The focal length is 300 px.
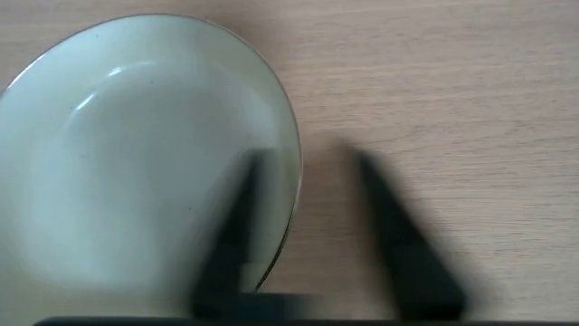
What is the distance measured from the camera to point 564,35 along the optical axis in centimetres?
13.6

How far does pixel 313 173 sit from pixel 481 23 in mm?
111

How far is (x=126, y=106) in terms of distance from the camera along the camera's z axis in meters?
0.15

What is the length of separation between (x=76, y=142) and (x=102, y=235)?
52 mm

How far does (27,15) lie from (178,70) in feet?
0.34

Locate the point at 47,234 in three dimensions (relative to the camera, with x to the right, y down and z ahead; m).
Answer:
(-0.112, 0.034, 0.138)

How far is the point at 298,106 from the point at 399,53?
55 millimetres

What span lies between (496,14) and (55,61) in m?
0.22

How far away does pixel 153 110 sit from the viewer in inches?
5.89

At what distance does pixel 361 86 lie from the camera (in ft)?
0.45

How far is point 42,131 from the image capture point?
149mm

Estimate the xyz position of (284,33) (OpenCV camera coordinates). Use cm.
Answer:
(-0.1, -6.6, 15.1)

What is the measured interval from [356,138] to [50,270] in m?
0.15

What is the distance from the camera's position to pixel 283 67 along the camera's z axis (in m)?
0.14

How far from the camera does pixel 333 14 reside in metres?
0.15

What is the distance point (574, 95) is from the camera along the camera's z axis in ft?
0.42

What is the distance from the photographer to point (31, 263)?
0.429 feet

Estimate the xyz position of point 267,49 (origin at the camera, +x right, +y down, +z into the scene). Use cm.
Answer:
(-1.0, -5.7, 14.9)
